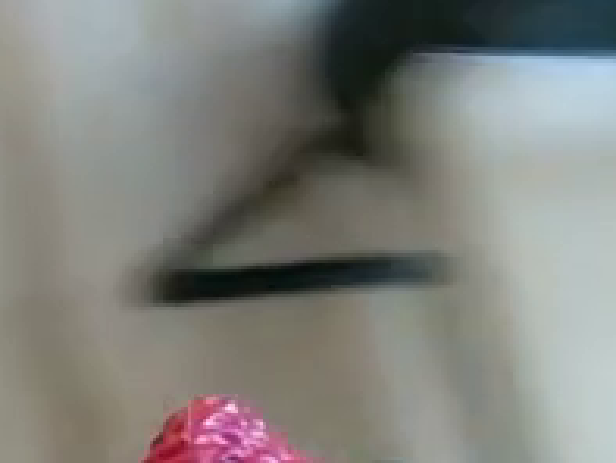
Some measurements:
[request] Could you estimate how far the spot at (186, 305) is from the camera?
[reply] 332 millimetres
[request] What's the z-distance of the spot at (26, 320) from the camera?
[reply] 304 millimetres
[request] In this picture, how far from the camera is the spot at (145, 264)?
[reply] 331 millimetres
